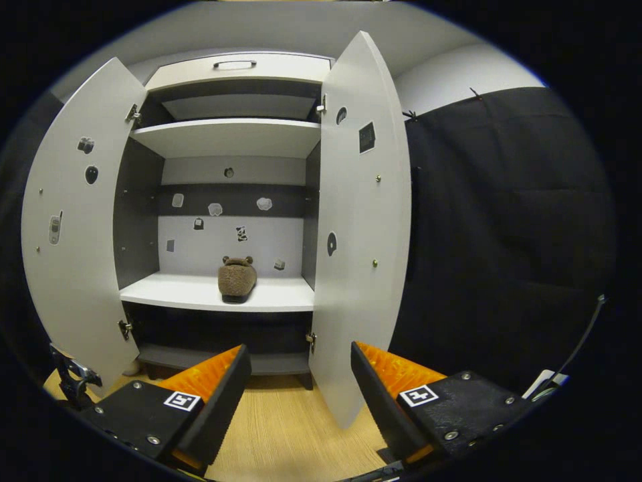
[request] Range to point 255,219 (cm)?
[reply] About 68.7 cm.
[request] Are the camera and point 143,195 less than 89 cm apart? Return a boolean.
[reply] True
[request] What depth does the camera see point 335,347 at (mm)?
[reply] About 302 mm.
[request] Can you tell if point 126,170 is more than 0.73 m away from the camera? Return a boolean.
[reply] False
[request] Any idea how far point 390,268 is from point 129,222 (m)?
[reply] About 0.598 m.
